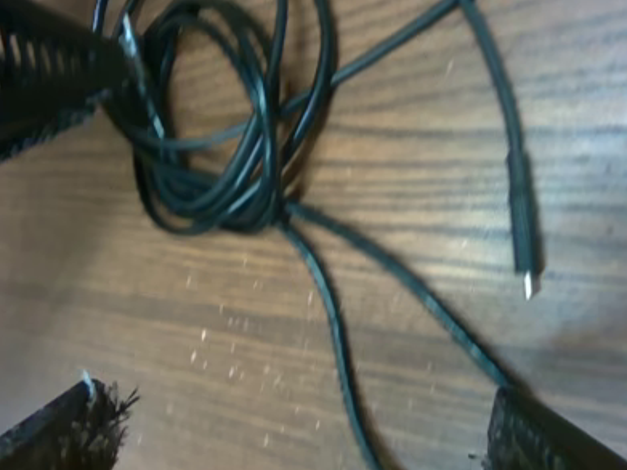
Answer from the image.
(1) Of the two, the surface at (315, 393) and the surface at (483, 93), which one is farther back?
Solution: surface at (315, 393)
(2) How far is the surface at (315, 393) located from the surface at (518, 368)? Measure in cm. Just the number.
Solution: 7.1
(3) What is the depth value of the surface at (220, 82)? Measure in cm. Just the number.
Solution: 21.2
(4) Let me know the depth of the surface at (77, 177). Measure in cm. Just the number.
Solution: 25.8
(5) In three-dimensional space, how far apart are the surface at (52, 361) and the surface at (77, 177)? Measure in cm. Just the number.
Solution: 9.5
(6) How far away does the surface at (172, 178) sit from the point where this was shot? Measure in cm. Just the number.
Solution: 21.5
